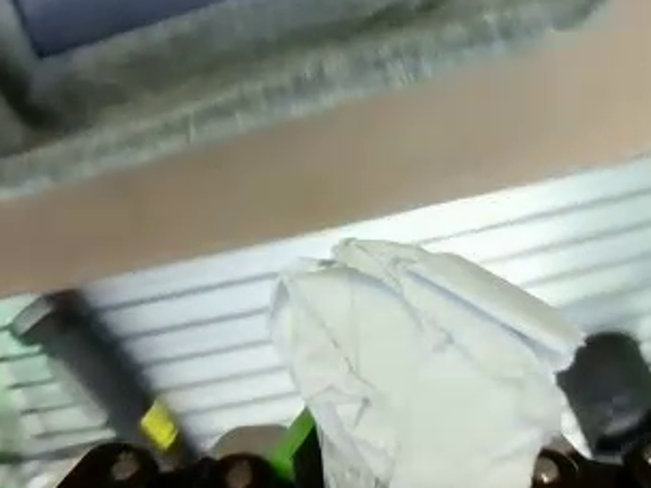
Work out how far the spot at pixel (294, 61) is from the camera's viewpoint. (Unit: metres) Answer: 0.297 m.
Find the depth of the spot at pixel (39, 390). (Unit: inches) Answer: 23.9 in.
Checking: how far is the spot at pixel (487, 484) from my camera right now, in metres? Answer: 0.099 m.
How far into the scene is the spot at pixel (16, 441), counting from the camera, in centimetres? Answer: 63.2 cm.
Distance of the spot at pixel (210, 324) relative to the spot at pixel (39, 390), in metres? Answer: 0.158 m.
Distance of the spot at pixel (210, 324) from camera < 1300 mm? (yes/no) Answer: Yes.
